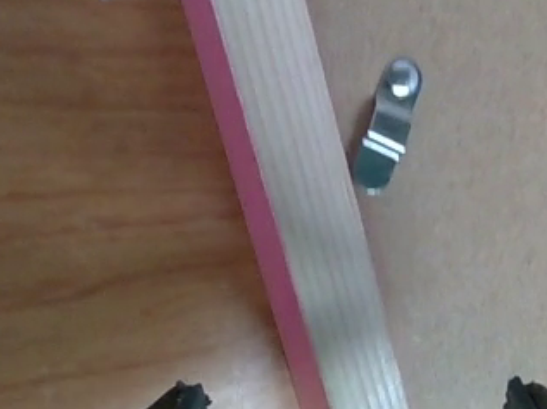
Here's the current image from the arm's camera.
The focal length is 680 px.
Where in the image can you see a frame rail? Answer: (301, 213)
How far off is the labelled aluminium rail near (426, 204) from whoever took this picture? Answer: Labelled aluminium rail not visible.
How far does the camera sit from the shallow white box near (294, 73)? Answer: No shallow white box visible.
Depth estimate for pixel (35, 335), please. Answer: 11.5 cm.
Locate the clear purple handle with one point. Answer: Not visible.
